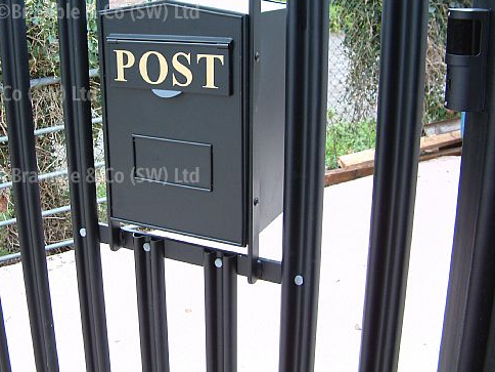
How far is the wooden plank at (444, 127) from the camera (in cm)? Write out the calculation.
Opposite edges: (424, 129), (461, 123)
Real size ≈ 30.5 cm
Apparent size = √((461 − 424)² + (129 − 123)²) = 37 px
Focal length ≈ 640 px
Distance from the camera = focal length × real size ÷ apparent size = 640 × 30.5 ÷ 37 = 527.6 cm
